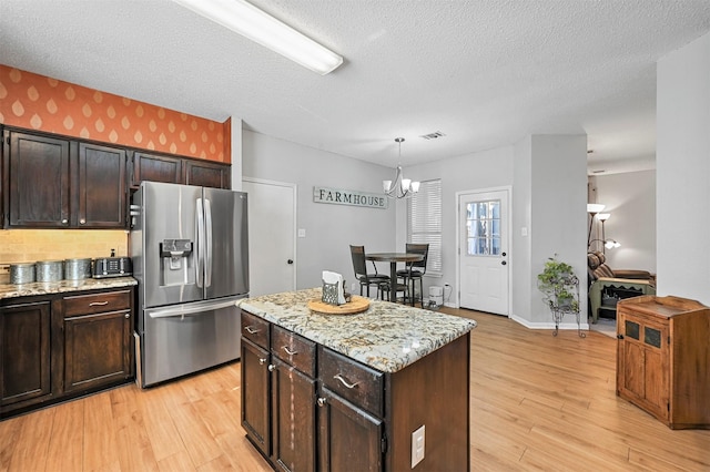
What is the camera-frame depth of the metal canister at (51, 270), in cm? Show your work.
Edge pixels: (35, 271), (63, 271)
Physical span parallel to the image plane: about 24.0 cm
Span in pixels = 63 - 35 = 28 px
Focal length: about 310 px
Depth = focal length * physical span / span in pixels = 310 * 24.0 / 28 = 265.7 cm
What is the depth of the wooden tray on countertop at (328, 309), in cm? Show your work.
Edge pixels: (308, 308), (370, 302)
Physical span parallel to the image plane: about 33.9 cm
Span in pixels = sqrt((370 - 308)^2 + (308 - 302)^2) = 62 px
Depth = focal length * physical span / span in pixels = 310 * 33.9 / 62 = 169.5 cm
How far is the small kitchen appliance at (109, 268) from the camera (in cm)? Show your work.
Edge pixels: (91, 268), (132, 266)
Physical span parallel to the image plane: about 37.7 cm
Span in pixels = sqrt((132 - 91)^2 + (268 - 266)^2) = 41 px
Depth = focal length * physical span / span in pixels = 310 * 37.7 / 41 = 285.0 cm
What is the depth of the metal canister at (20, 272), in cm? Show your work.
Edge pixels: (9, 273), (35, 273)
Physical span parallel to the image plane: about 21.2 cm
Span in pixels = 35 - 9 = 26 px
Depth = focal length * physical span / span in pixels = 310 * 21.2 / 26 = 252.8 cm
